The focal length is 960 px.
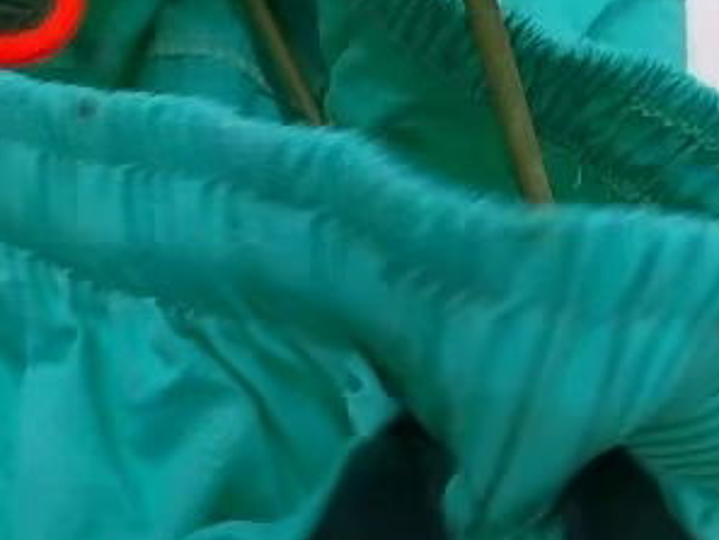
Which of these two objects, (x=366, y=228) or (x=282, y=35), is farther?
(x=282, y=35)

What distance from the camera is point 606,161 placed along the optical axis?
11.2 cm

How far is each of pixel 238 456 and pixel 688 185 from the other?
5.9 centimetres

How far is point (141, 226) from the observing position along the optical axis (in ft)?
0.300

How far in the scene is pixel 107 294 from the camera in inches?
4.13

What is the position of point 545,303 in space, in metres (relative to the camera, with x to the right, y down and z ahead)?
(0.013, 0.002, 0.066)

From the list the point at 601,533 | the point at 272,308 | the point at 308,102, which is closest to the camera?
the point at 601,533

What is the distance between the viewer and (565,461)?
0.226ft

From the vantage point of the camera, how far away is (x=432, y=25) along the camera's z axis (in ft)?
0.373

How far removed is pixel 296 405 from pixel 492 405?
0.036m

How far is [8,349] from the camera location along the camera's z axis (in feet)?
0.393

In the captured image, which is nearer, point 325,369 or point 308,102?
point 325,369

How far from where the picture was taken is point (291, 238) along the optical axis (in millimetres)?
81

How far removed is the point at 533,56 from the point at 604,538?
0.063 metres

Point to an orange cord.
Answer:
(15, 49)

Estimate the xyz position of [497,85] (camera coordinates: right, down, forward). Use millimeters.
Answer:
(15, -19, 102)

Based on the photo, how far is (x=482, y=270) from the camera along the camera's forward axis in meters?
0.068
